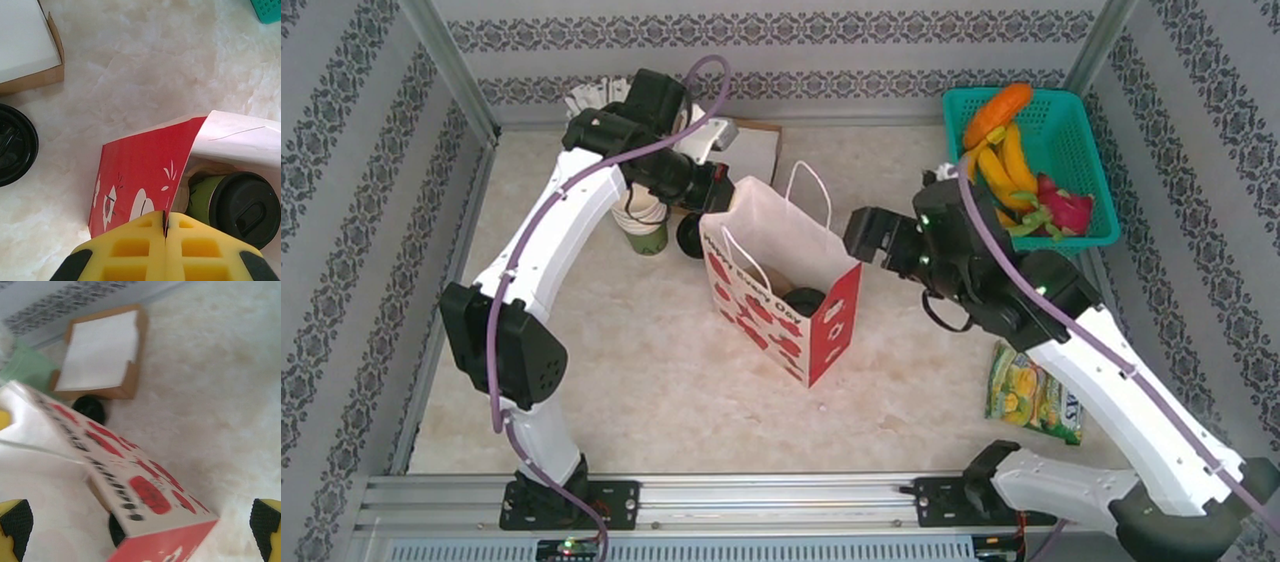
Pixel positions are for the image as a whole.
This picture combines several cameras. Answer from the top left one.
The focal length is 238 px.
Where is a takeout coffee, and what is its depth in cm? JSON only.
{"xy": [244, 208], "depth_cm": 24.2}
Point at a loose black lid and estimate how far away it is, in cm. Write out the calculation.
Pixel: (2, 144)
Edges: (7, 105), (7, 184)
Apparent span = 184 - 105 = 79 px
Physical span ≈ 8.4 cm
Distance from the camera = focal length · physical span / apparent span = 238 · 8.4 / 79 = 25.3 cm
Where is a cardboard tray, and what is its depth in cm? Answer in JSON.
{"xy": [12, 49], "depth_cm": 24.8}
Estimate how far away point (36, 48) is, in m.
0.257
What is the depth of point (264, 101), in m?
0.442
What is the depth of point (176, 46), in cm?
37.6
